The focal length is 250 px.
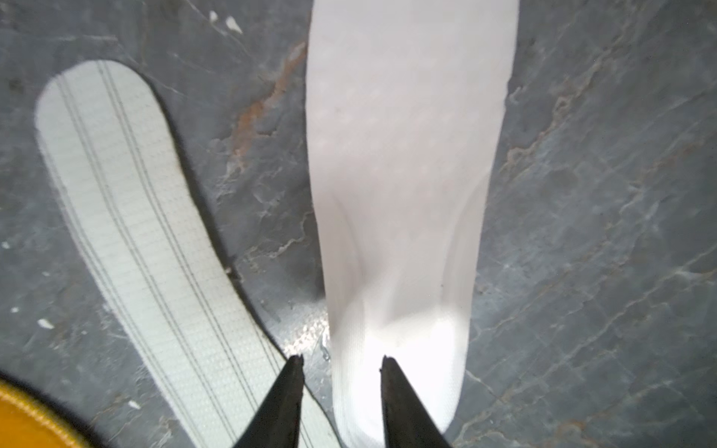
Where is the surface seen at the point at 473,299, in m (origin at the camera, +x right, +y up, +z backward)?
(0.052, -0.032, -0.119)

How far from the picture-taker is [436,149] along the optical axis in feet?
0.336

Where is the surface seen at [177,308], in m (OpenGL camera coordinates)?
(-0.082, -0.035, -0.110)

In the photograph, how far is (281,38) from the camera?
93mm

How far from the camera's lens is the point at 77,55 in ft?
0.297

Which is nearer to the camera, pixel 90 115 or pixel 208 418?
pixel 90 115

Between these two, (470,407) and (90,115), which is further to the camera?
(470,407)

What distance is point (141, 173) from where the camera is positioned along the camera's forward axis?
0.321ft

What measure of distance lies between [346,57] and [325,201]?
51 mm

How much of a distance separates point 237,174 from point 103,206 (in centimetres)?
5.7

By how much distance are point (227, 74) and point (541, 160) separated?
129mm

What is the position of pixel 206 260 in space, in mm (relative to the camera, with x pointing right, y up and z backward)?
(-66, -15, -105)

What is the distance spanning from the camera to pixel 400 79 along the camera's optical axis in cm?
9.7

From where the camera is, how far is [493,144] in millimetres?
101

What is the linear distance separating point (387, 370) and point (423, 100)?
0.301 ft

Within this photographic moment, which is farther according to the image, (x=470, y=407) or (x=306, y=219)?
(x=470, y=407)

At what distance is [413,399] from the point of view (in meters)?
0.072

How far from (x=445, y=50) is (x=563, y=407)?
0.551 ft

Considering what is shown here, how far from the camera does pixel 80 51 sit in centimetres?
9.0

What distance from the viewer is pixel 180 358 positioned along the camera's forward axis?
0.382ft

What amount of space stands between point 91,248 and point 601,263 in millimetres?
224
